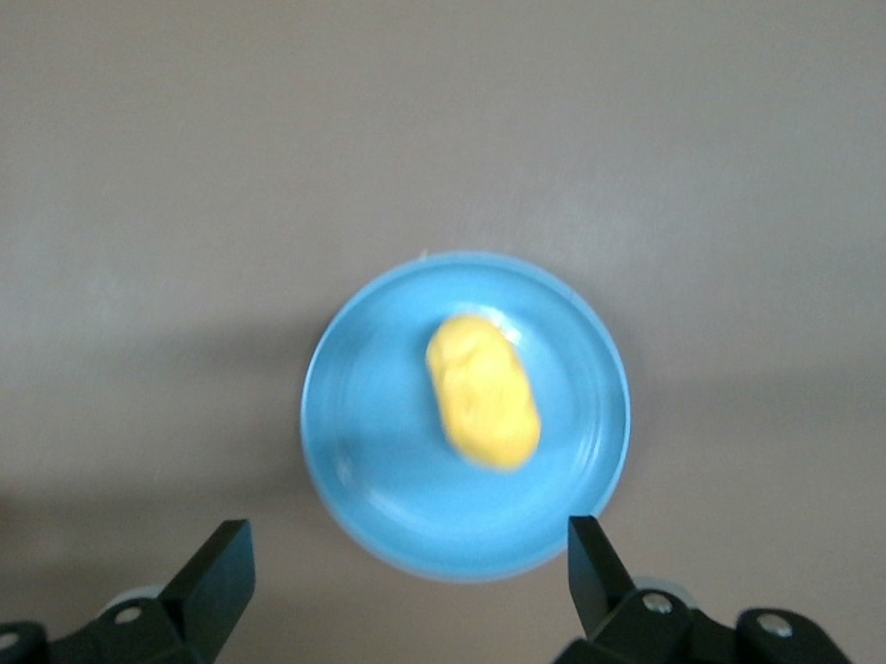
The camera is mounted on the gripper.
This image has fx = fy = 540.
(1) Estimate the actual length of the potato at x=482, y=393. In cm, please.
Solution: 9.0 centimeters
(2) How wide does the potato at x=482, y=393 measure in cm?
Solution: 5.3 centimeters
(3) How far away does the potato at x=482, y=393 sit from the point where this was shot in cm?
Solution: 29.8 centimeters
